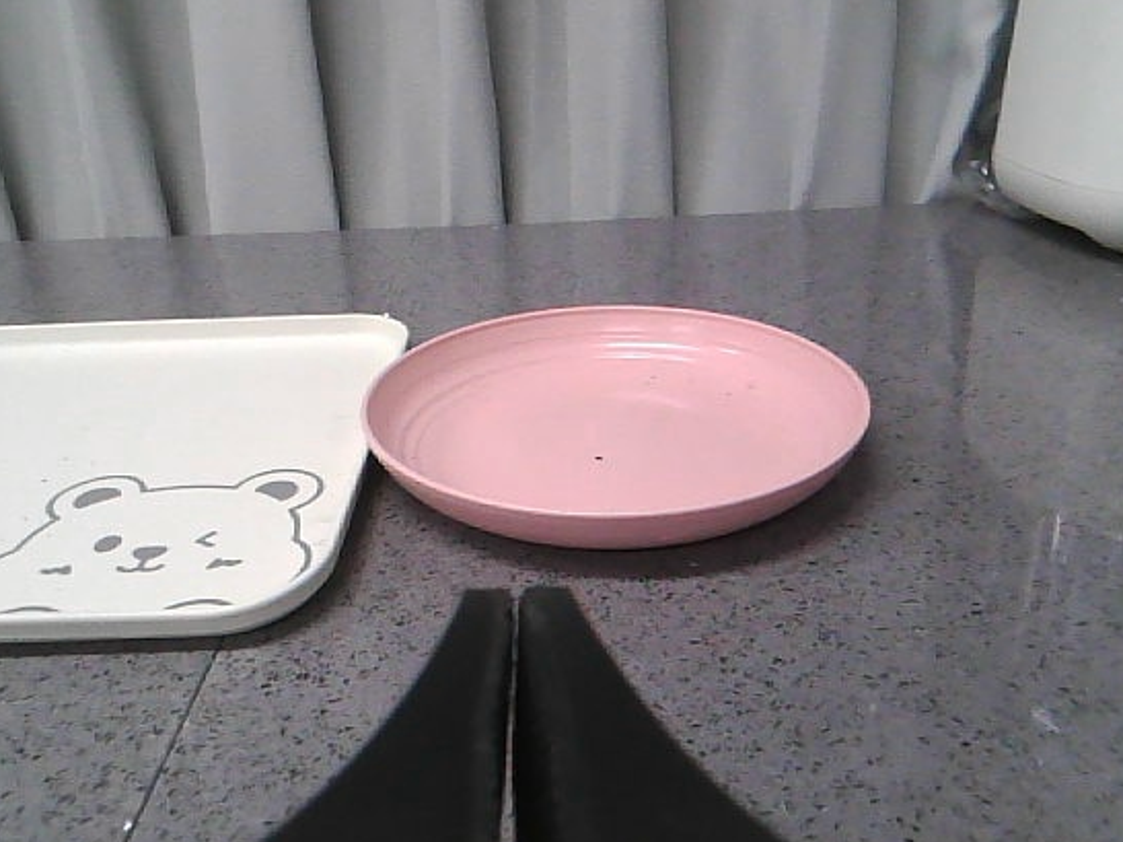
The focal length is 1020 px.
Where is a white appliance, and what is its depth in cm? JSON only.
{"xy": [1087, 120], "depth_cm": 58.8}
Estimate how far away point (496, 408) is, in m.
0.440
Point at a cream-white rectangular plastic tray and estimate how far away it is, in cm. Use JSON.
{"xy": [140, 476], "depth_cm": 40.8}
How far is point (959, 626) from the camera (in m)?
0.303
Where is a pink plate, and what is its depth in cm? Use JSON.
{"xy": [581, 425], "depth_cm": 42.4}
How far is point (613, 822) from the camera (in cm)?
7.1
